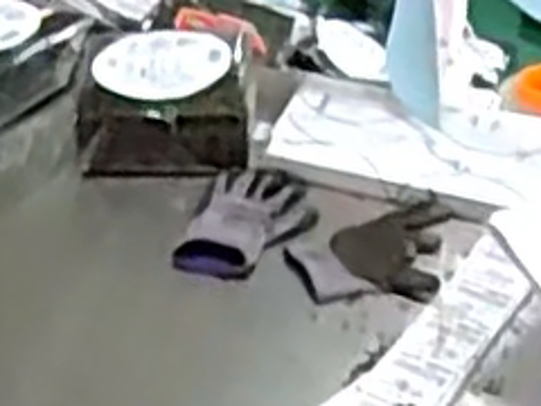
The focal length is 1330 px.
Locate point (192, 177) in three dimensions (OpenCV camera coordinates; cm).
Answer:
(-8.1, -2.7, 139.0)

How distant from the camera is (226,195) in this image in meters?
1.371

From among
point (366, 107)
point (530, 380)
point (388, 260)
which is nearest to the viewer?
point (530, 380)

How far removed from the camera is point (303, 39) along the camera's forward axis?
91.10 inches

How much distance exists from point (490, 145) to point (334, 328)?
0.983ft

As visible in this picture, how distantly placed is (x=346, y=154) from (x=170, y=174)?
0.184 metres

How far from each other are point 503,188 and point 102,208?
1.334 ft

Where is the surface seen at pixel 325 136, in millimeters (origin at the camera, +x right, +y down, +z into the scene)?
(58, -71, 1414)

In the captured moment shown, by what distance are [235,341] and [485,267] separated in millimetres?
252

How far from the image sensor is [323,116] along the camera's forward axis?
1.436m

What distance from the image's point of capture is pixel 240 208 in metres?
1.351

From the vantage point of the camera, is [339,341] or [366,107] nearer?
[339,341]

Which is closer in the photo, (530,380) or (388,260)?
(530,380)

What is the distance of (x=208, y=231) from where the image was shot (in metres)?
1.319

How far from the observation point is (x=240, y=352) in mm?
1182

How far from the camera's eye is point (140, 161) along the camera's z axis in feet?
4.601

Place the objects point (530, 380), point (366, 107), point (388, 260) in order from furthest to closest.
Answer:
point (366, 107)
point (388, 260)
point (530, 380)

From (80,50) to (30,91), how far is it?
91 millimetres

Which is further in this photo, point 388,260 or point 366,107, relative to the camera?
point 366,107

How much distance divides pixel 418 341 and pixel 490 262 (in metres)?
0.138

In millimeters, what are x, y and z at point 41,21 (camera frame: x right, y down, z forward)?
(-268, -212, 1539)

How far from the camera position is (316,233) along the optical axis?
1320mm

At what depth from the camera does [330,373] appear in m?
1.157
